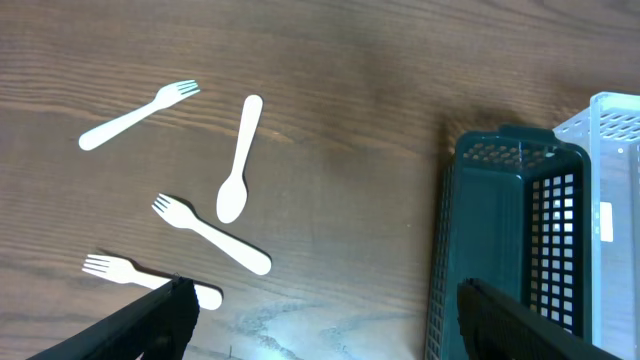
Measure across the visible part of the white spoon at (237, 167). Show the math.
Physical size ≈ 15.9 cm
Endpoints: (228, 222), (249, 96)
Size in pixels = √((249 − 228)² + (222 − 96)²) = 128 px
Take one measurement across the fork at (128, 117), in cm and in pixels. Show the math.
Physical size ≈ 16.4 cm
Endpoints: (79, 144), (195, 81)
Size in pixels = √((195 − 79)² + (144 − 81)²) = 132 px
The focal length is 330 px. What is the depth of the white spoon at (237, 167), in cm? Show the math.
Distance from the camera = focal length × physical size / size in pixels = 330 × 15.9 / 128 = 41.0 cm
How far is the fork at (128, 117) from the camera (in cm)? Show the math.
Distance from the camera = focal length × physical size / size in pixels = 330 × 16.4 / 132 = 41.0 cm
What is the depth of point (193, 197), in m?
0.389
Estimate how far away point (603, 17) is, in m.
0.431
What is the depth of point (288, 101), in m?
0.411
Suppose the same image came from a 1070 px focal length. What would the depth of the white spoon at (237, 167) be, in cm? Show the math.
Distance from the camera = focal length × physical size / size in pixels = 1070 × 15.9 / 128 = 132.9 cm
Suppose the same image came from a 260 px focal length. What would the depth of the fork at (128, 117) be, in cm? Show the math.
Distance from the camera = focal length × physical size / size in pixels = 260 × 16.4 / 132 = 32.3 cm
